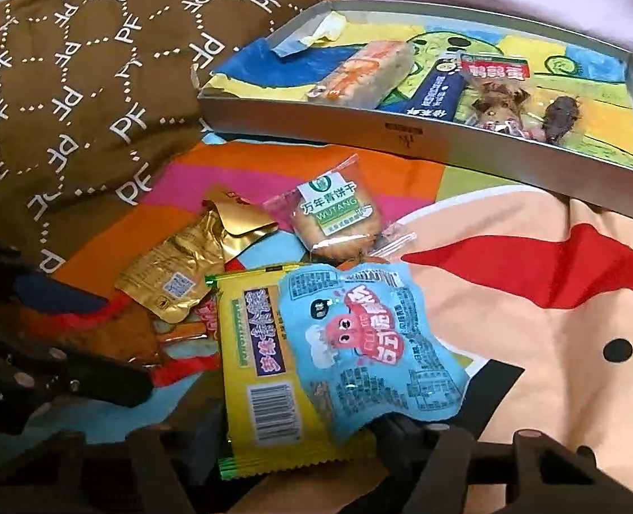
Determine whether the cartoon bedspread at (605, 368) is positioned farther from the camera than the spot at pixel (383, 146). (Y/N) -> N
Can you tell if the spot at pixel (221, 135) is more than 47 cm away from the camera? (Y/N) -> N
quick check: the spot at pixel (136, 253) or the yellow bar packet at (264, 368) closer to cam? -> the yellow bar packet at (264, 368)
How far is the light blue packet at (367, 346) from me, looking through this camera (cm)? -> 14.0 cm
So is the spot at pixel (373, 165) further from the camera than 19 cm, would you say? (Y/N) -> Y
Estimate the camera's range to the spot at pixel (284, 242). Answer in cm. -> 24.8 cm
